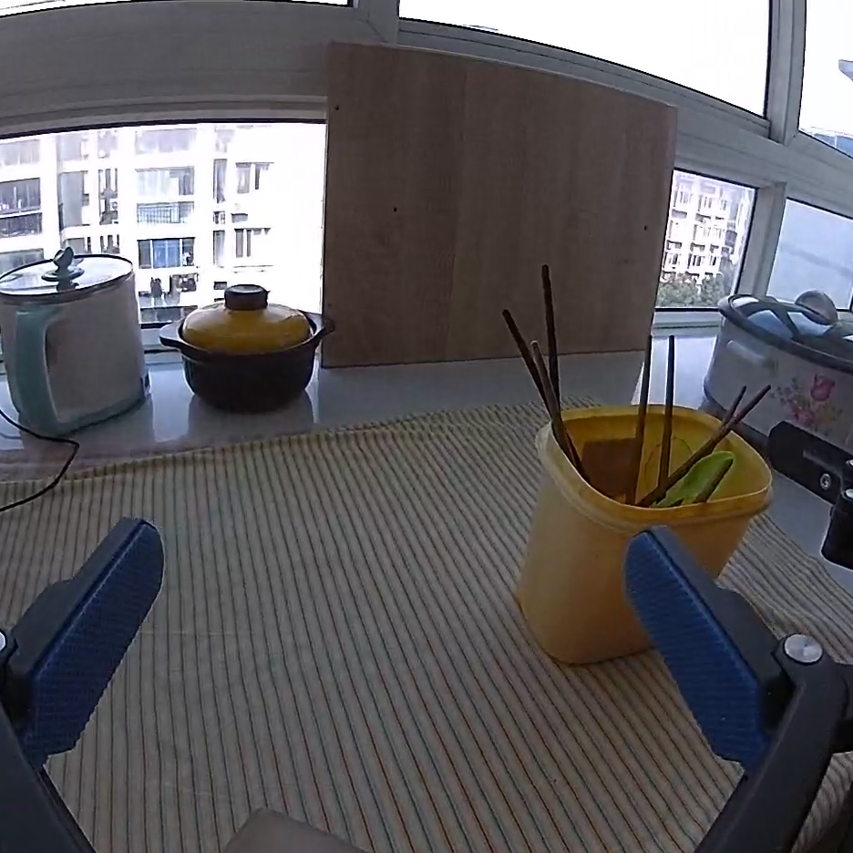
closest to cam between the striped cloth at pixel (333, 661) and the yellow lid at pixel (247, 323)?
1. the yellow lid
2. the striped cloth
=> 2
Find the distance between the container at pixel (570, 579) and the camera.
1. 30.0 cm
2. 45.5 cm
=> 1
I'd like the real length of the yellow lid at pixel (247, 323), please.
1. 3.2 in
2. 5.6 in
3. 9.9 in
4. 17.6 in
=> 2
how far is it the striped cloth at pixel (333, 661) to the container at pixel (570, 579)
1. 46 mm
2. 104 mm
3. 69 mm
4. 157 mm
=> 4
